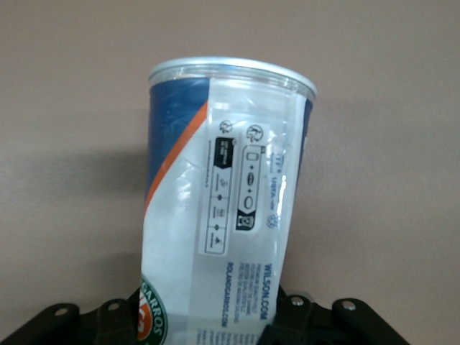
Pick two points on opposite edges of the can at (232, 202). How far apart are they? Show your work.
Actual size ≈ 5.5 cm
Opposite edges: (146, 199), (292, 205)
Size in pixels = √((292 - 146)² + (205 - 199)²) = 146 px
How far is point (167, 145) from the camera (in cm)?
9.7
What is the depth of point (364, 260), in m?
0.18
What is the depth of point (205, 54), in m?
0.18
